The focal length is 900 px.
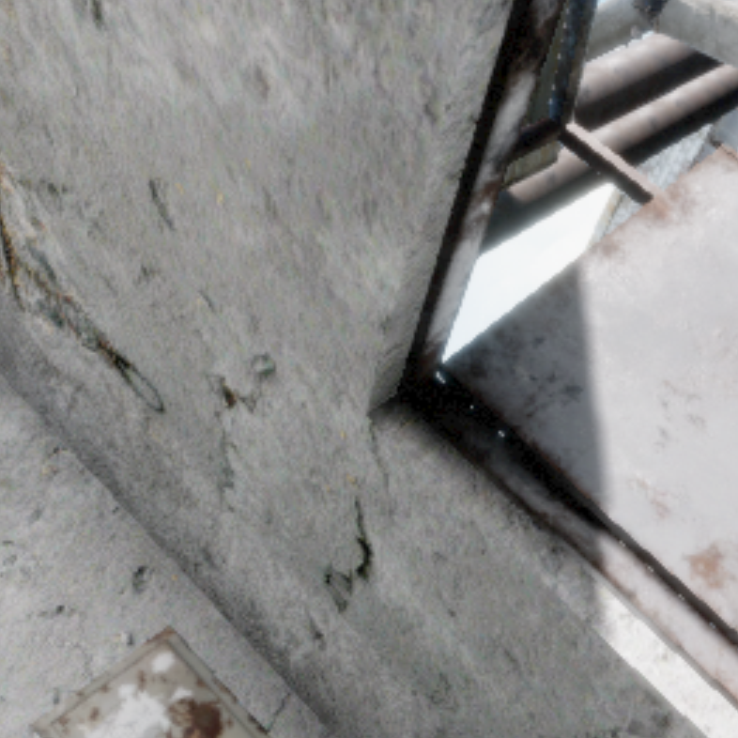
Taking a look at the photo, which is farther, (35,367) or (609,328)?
(35,367)

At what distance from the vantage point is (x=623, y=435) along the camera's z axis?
6.73 ft

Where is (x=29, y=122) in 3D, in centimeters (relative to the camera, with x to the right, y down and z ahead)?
(-91, -66, 269)

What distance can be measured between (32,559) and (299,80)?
261 cm

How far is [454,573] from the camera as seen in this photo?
2.14 metres

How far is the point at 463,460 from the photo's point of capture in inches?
81.0

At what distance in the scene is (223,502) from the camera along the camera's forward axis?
3.02 metres

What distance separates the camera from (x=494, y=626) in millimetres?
2119

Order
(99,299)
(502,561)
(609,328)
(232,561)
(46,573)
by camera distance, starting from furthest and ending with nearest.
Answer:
(46,573) > (232,561) > (99,299) > (609,328) > (502,561)

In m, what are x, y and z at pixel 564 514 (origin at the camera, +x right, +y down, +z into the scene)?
(0.45, 0.33, 1.97)

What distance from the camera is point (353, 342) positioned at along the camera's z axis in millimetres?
2000

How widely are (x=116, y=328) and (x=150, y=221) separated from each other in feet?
2.04

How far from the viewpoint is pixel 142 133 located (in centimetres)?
226

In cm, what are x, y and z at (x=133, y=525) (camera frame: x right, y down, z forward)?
(-95, 67, 383)

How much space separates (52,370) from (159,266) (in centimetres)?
133

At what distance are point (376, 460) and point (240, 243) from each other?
59 centimetres

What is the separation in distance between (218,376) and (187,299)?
0.75 feet

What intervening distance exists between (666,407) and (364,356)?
2.41 ft

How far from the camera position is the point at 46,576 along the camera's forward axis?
3629mm

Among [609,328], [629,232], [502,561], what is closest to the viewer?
[502,561]

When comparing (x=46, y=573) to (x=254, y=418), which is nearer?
(x=254, y=418)

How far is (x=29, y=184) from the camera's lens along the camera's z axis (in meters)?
2.91

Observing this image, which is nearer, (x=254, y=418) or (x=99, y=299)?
(x=254, y=418)
